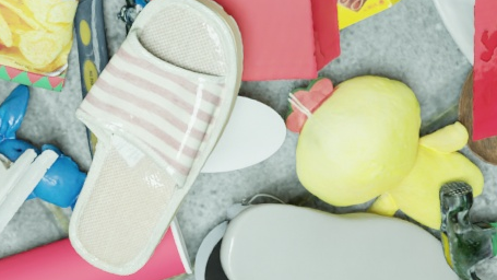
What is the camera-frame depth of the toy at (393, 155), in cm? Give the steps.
Edge pixels: (297, 134), (483, 178)
True size parallel to the image plane: about 17.9 cm
Size in pixels = sqrt((483 - 297)^2 + (178 - 134)^2) = 191 px
Focal length: about 1000 px
Distance = focal length * true size / size in pixels = 1000 * 17.9 / 191 = 93.7 cm
